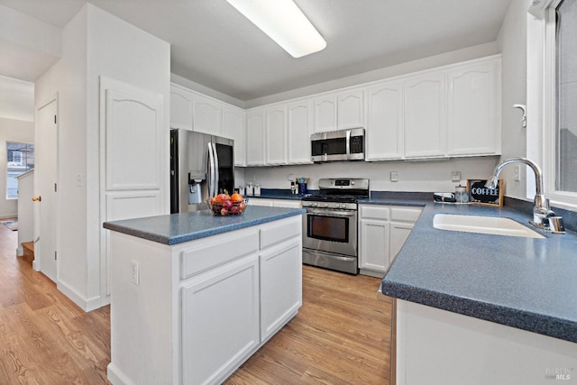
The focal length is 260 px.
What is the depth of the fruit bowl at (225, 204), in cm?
175.3
